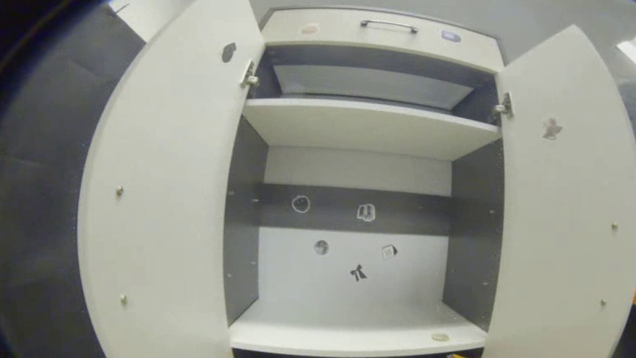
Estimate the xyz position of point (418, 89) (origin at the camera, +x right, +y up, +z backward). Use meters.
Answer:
(0.247, 0.282, -0.637)

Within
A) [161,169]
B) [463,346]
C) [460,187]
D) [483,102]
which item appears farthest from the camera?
[460,187]

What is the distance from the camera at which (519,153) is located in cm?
36.3

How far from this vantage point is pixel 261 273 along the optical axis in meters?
0.648

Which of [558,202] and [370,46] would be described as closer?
[558,202]

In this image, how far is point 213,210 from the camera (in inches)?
14.95

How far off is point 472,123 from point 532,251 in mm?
302

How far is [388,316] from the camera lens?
19.61 inches

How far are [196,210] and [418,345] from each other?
0.424m

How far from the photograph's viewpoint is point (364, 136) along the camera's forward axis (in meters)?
0.613

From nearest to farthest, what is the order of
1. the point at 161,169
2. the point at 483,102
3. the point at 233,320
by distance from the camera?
1. the point at 161,169
2. the point at 233,320
3. the point at 483,102

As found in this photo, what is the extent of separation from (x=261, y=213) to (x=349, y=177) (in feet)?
0.840

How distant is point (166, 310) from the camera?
22.2cm

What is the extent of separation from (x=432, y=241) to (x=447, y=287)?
0.500ft

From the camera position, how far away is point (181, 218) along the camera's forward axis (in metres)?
0.285

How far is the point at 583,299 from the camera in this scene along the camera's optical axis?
15.8 centimetres

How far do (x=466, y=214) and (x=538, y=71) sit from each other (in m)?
0.416

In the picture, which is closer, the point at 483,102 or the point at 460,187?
the point at 483,102

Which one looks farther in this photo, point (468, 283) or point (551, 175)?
point (468, 283)

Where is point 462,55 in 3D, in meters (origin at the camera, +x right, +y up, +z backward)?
(0.282, 0.323, -0.455)

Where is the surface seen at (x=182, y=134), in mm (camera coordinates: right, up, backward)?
(-159, 65, -279)

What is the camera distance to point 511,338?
0.258 meters

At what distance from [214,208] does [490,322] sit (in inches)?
21.05
